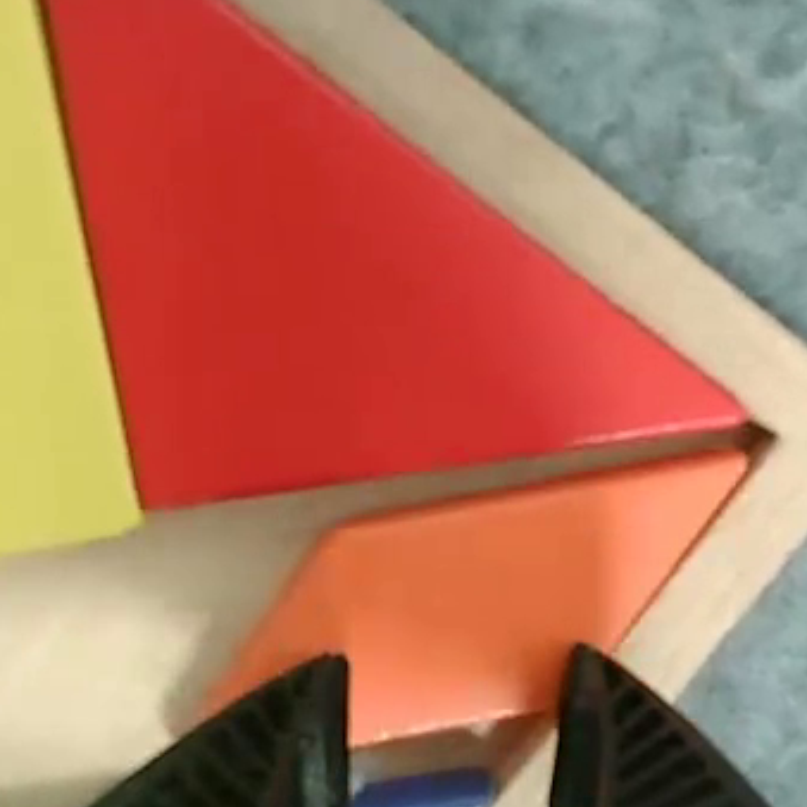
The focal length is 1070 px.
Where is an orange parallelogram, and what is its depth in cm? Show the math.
Pixel: (498, 584)
Edges: (465, 498), (509, 718)
Span in pixels = √((509 − 465)² + (718 − 498)²) = 224 px
Real span ≈ 2.7 cm
Depth = focal length × real span / span in pixels = 1070 × 2.7 / 224 = 12.9 cm
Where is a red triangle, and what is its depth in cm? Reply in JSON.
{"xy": [320, 274], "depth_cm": 11.6}
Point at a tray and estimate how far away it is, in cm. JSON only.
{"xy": [798, 429], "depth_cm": 11.9}
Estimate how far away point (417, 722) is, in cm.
12.9
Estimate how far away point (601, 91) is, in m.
0.12
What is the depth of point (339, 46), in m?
0.11
